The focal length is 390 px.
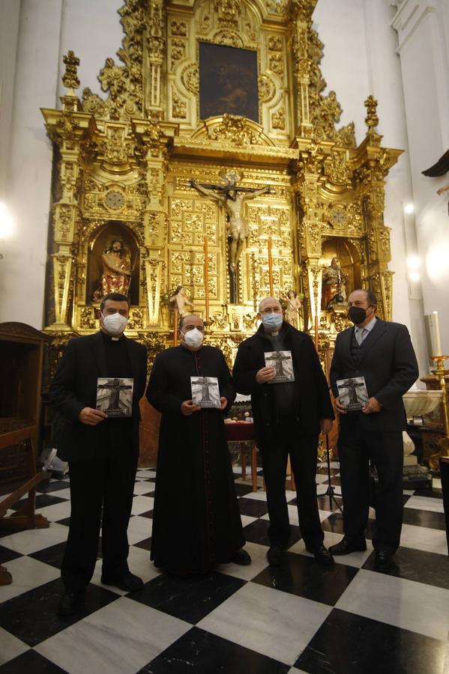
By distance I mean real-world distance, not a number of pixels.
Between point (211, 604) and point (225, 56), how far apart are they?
31.1 feet

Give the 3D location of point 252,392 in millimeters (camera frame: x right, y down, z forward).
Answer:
(193, 388, 2709)

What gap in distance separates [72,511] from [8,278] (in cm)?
548

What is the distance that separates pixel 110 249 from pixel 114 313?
5.31 m

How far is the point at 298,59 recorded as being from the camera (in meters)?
7.98

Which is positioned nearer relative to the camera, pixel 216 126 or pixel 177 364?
pixel 177 364

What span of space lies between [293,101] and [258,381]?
307 inches

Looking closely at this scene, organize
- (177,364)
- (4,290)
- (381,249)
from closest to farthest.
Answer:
1. (177,364)
2. (4,290)
3. (381,249)

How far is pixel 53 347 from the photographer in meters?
6.07

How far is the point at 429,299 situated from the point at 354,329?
5883mm

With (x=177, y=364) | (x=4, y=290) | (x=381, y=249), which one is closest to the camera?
(x=177, y=364)

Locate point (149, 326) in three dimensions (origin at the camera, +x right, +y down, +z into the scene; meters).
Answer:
(-1.27, -0.18, 6.61)

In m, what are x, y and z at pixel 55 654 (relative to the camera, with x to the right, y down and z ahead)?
(-0.69, 1.30, 1.60)

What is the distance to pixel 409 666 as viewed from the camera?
4.88 ft

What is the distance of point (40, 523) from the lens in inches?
124

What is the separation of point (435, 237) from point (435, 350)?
4.32m

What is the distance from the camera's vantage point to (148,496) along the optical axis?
4082mm

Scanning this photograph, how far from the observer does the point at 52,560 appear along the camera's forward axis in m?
2.54

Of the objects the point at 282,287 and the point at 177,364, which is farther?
the point at 282,287

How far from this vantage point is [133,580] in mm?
2123

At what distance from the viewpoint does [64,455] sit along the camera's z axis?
6.64ft

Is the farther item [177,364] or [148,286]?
[148,286]

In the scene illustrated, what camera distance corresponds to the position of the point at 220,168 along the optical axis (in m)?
7.72
